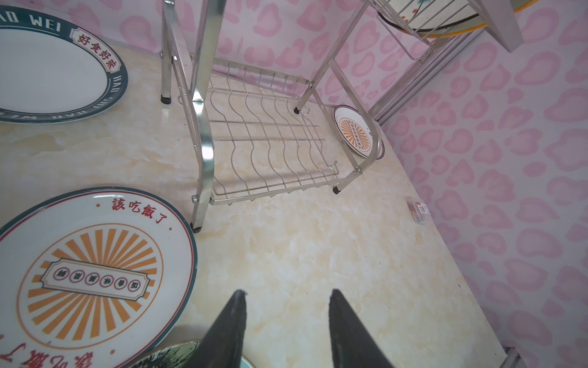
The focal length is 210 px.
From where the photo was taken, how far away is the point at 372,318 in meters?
0.360

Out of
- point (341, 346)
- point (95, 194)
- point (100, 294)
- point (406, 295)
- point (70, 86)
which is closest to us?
point (341, 346)

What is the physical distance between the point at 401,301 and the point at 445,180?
0.441m

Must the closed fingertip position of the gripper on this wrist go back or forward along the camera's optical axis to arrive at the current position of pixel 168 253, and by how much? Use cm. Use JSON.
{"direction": "forward", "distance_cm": 15.9}

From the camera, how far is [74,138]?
0.885 ft

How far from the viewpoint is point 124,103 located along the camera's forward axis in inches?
12.91

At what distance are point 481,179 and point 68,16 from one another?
997mm

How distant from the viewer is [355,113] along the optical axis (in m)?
0.687

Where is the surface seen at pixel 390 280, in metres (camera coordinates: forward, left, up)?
(0.423, -0.214, -0.185)

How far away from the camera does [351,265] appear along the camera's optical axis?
0.393 metres

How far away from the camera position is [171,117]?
356 millimetres

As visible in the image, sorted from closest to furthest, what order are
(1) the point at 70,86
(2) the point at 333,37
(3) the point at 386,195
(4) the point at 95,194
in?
1. (4) the point at 95,194
2. (1) the point at 70,86
3. (2) the point at 333,37
4. (3) the point at 386,195

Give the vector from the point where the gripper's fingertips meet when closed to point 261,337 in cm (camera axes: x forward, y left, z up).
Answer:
(17.1, 3.1, -13.3)

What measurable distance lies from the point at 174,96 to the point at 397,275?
56.2 cm

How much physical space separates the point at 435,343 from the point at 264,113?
570 mm

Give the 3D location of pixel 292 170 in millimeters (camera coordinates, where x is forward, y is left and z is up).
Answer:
(407, -11, 24)

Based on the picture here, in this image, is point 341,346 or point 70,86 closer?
point 341,346

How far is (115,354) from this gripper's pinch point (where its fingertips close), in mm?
210

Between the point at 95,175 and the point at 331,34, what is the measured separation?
1.788 feet

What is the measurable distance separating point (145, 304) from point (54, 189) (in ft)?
0.532

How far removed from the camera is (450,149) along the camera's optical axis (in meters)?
0.649

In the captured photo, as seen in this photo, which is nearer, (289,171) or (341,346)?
(341,346)

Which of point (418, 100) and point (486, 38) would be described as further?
point (418, 100)

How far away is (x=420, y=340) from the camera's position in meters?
0.387

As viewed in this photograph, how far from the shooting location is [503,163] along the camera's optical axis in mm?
550

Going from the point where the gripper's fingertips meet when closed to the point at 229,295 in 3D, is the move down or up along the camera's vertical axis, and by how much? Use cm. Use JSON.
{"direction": "down", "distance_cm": 8.6}

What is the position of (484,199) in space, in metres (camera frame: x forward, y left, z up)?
(0.582, -0.563, -0.042)
